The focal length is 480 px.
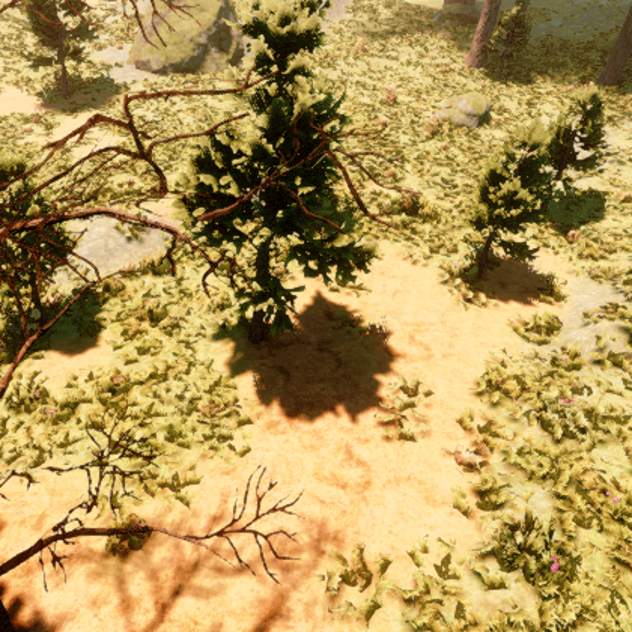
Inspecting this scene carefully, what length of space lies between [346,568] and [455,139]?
15.0 m

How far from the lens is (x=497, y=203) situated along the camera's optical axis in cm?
1102

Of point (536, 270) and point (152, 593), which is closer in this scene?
point (152, 593)

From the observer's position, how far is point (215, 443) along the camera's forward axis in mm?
7548

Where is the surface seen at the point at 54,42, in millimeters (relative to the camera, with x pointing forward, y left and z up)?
(20231, 12000, 12548)

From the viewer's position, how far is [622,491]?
6.60 metres

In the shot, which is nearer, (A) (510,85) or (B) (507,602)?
(B) (507,602)

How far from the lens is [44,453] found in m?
7.30

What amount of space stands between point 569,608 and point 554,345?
5342 mm

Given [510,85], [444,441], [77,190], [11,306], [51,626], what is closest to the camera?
[51,626]

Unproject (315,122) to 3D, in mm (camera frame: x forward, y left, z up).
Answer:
(6908, 17, 2914)

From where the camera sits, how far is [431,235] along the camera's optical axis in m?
12.7

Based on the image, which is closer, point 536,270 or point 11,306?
point 11,306

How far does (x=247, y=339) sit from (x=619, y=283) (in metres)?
8.23

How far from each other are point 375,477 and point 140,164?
1200cm

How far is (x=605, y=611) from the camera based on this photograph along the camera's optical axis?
5447 millimetres

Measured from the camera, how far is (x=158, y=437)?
25.2 ft

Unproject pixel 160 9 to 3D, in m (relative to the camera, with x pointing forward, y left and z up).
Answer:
(22.07, 7.80, 15.34)

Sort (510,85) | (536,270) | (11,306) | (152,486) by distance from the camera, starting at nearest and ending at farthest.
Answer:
(152,486) < (11,306) < (536,270) < (510,85)

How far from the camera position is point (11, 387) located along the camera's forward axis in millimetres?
8386

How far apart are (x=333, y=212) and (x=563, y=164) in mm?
6735

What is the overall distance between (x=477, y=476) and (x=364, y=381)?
7.76 ft

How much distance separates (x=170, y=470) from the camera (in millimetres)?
7175
